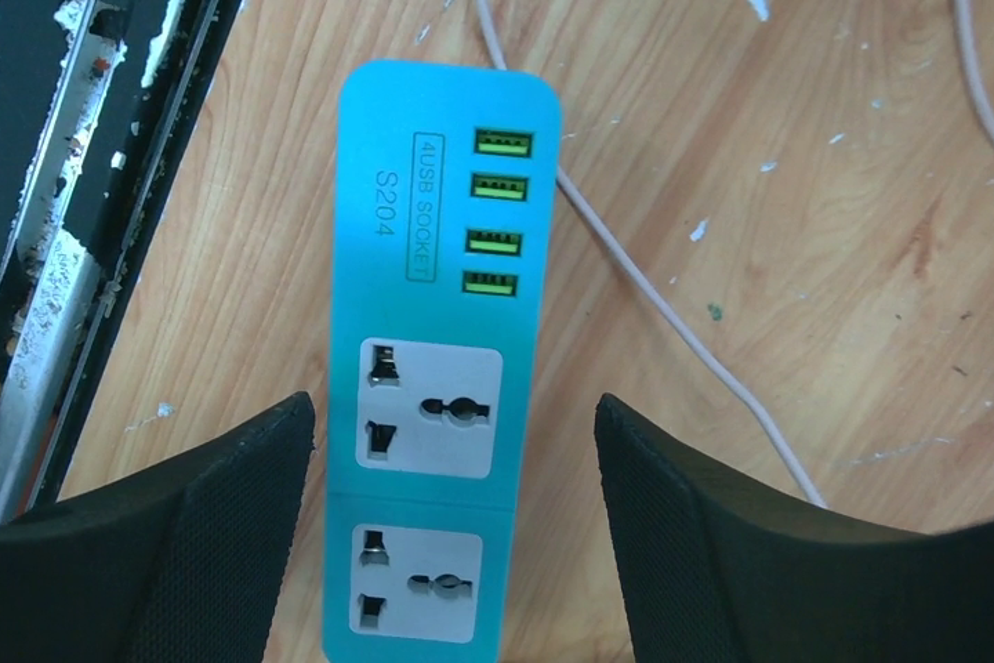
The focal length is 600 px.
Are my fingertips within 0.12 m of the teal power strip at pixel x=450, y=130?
yes

